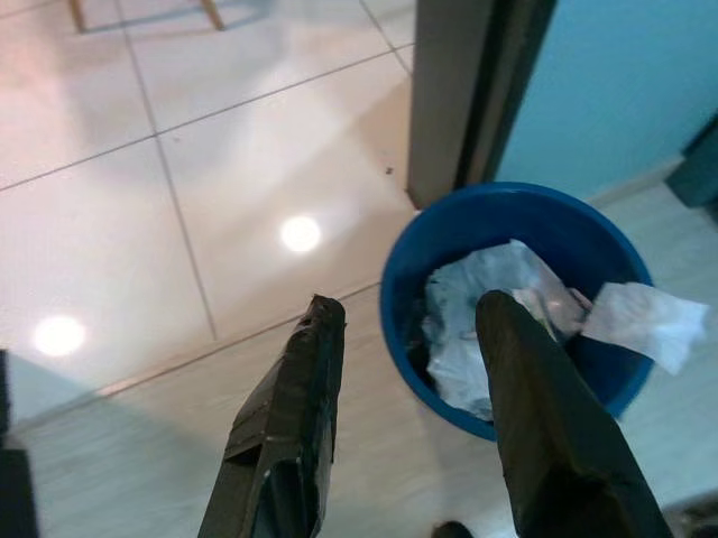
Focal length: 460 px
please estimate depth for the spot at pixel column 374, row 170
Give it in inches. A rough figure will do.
approximately 35 inches
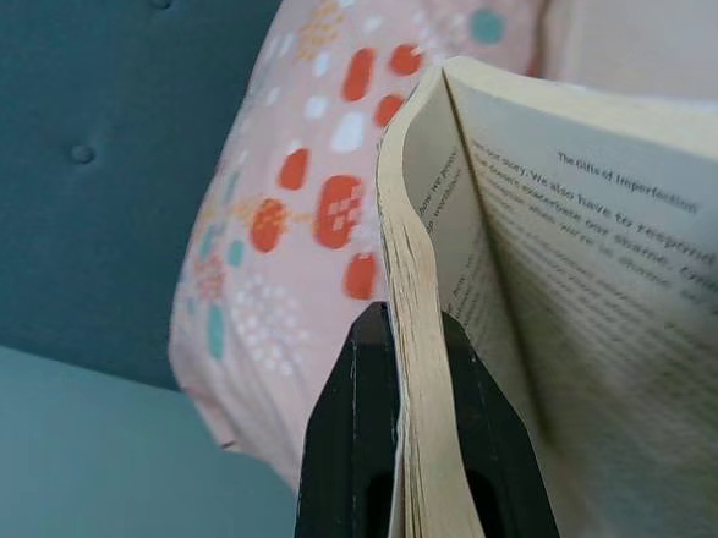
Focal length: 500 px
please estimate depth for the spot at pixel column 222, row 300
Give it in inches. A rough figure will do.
approximately 12 inches
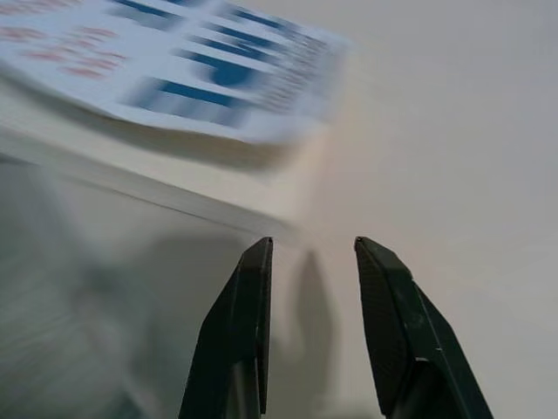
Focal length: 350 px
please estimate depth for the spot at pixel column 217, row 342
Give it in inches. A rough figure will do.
approximately 3 inches
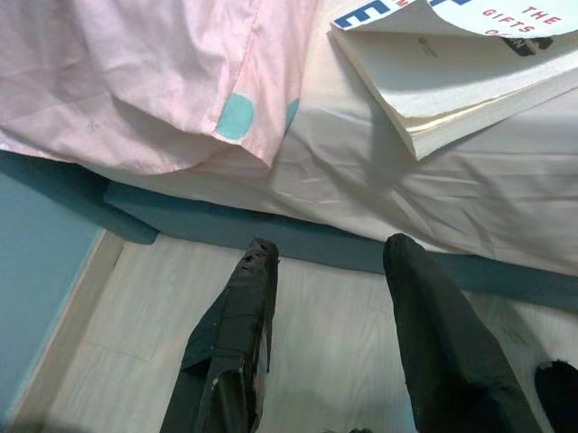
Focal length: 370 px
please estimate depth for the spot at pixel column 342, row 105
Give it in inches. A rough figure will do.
approximately 10 inches
